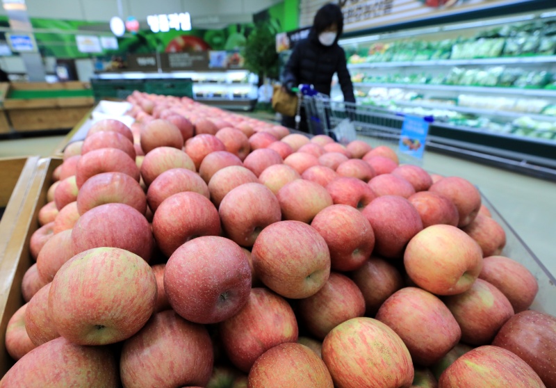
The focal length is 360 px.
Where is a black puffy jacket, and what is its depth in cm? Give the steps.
Location: (318, 67)
Edges: (291, 55), (352, 84)
Size in the image = sqrt((352 - 291)^2 + (84 - 55)^2) = 68 px
True size ≈ 59.4 cm
Depth = focal length * true size / size in the image = 360 * 59.4 / 68 = 314.5 cm
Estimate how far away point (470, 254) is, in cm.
112.2
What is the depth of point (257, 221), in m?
1.188
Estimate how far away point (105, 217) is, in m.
1.075
